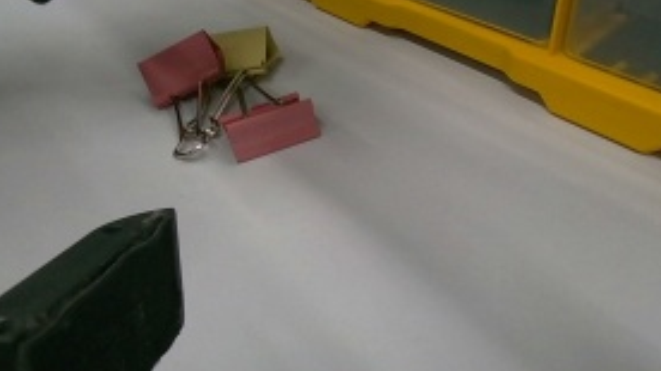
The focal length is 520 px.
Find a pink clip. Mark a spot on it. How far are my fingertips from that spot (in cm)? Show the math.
Where the fingertips would meet: at (420, 217), depth ≈ 11.2 cm
Pink clip: at (188, 63), depth ≈ 27.5 cm
Ahead = object depth - fingertip depth = 27.5 - 11.2 = 16.3 cm
Right of the fingertips ≈ -11.0 cm
Down from the fingertips ≈ -7.2 cm
Straight-line distance = √(ahead² + right² + down²) = √(16.3² + (-11.0)² + (-7.2)²) = 20.9 cm
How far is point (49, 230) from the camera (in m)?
0.221
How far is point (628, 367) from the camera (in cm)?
16.2
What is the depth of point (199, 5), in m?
0.381
